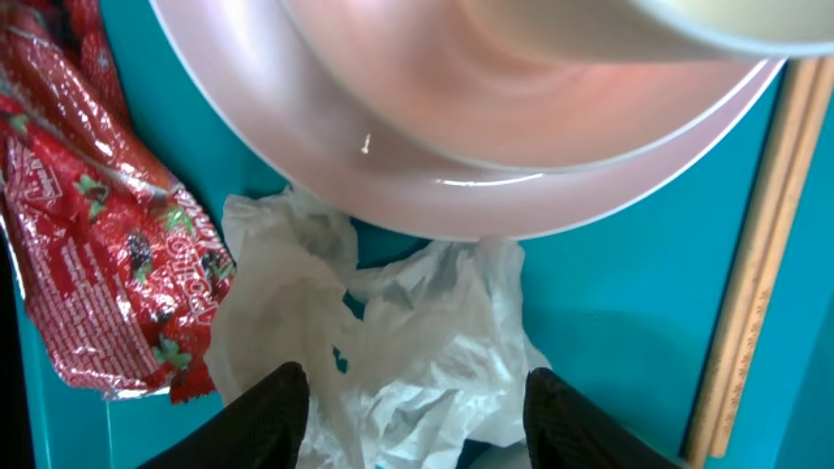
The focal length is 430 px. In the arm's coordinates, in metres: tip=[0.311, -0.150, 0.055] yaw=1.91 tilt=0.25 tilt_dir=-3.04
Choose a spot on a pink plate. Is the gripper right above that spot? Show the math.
Pink plate: at (430, 197)
Spot straight below the gripper: (410, 346)
Offset right in the image ≈ 0.007 m
Offset up in the image ≈ 0.037 m
Image right, in the arm's axes = (cos(yaw), sin(yaw)) = (cos(1.91), sin(1.91)) = (-0.333, 0.943)
Image up, in the arm's axes = (-sin(yaw), cos(yaw)) = (-0.943, -0.333)
Move = offset right × image right + offset up × image up = 0.007 × (-0.333, 0.943) + 0.037 × (-0.943, -0.333) = (-0.037, -0.006) m
Target = tip + move = (0.311, -0.150) + (-0.037, -0.006) = (0.274, -0.156) m
Length of the move = √((-0.037)² + (-0.006)²) = 0.037 m
Lined up (within 0.02 m)? 0.037 ≥ 0.02, so no
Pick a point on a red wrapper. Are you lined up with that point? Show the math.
Red wrapper: at (125, 266)
Spot straight below the gripper: (410, 346)
Offset right in the image ≈ -0.089 m
Offset up in the image ≈ 0.015 m
Image right, in the arm's axes = (cos(yaw), sin(yaw)) = (cos(1.91), sin(1.91)) = (-0.333, 0.943)
Image up, in the arm's axes = (-sin(yaw), cos(yaw)) = (-0.943, -0.333)
Move = offset right × image right + offset up × image up = -0.089 × (-0.333, 0.943) + 0.015 × (-0.943, -0.333) = (0.015, -0.089) m
Target = tip + move = (0.311, -0.150) + (0.015, -0.089) = (0.326, -0.239) m
Length of the move = √(0.015² + (-0.089)²) = 0.090 m
Lined up (within 0.02 m)? 0.090 ≥ 0.02, so no
